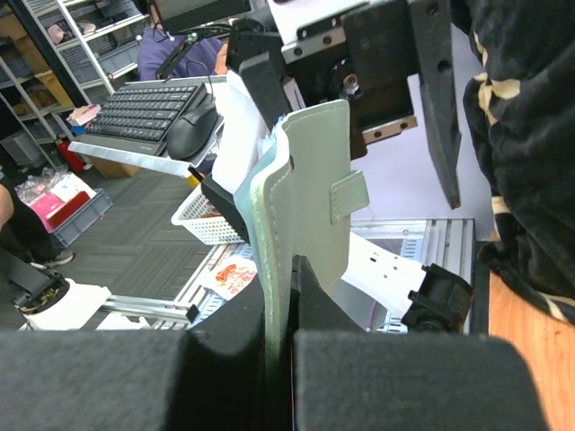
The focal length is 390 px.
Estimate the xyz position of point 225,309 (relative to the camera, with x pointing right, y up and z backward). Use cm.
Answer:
(-1.4, -2.2, -9.2)

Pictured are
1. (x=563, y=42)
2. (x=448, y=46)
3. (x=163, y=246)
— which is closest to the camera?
(x=448, y=46)

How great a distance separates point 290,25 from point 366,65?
0.179 ft

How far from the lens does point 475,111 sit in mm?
533

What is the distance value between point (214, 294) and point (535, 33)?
2.266 feet

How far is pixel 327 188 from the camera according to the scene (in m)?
0.160

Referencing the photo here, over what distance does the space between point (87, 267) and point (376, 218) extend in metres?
2.569

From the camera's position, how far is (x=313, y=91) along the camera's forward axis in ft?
0.887

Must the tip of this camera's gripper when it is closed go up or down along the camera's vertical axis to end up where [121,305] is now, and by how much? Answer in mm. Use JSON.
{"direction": "down", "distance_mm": 179}

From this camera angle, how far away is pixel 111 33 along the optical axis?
12.960 ft

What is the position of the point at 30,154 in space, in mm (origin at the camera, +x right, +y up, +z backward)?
(-2720, 646, -4199)

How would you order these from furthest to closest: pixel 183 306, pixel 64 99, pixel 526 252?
pixel 64 99
pixel 183 306
pixel 526 252

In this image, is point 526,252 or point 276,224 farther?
point 526,252

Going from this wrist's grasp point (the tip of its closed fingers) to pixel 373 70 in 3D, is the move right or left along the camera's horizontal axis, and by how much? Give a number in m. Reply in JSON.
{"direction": "right", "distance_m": 0.055}

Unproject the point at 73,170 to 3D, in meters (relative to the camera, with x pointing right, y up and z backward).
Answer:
(-2.381, 0.507, -4.391)

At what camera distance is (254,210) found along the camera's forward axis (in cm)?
8.9

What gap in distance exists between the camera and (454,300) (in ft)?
1.520

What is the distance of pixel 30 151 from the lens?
4.218 meters

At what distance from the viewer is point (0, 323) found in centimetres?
257.6

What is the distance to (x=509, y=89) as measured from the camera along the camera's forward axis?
0.457 m

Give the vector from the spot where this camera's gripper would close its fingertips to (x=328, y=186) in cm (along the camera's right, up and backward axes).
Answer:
(1.6, 3.1, -1.2)

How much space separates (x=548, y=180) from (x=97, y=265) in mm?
2884

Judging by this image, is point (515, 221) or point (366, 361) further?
point (515, 221)

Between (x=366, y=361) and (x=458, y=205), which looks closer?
(x=366, y=361)

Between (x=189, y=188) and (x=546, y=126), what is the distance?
3.137 meters

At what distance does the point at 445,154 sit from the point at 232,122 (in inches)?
10.98

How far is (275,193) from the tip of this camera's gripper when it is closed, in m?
0.059
